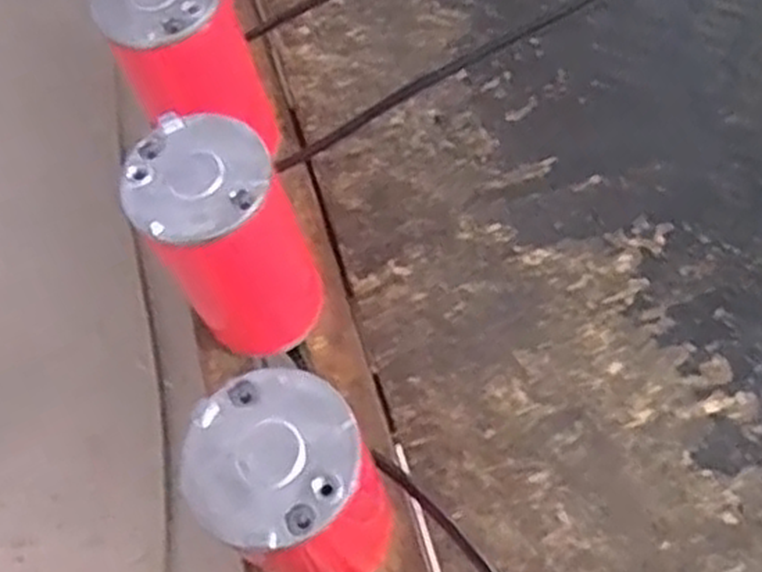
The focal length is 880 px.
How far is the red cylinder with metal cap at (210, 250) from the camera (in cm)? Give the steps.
Endpoints: (156, 125), (308, 337)
Actual size ≈ 15.3 cm
Size in pixels = √((308 - 156)² + (337 - 125)²) = 261 px
Depth = focal length · actual size / size in pixels = 880 · 15.3 / 261 = 51.6 cm
